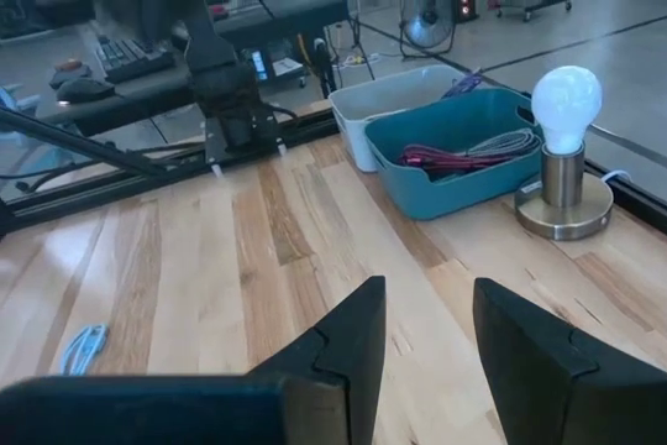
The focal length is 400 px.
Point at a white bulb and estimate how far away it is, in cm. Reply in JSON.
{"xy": [568, 90], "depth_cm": 33.8}
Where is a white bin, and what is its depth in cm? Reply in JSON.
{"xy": [400, 92], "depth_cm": 63.7}
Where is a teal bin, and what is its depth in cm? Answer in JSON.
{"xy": [447, 125], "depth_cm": 53.7}
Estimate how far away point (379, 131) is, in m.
0.51
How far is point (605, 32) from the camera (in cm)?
367.3
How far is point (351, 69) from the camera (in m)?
3.42
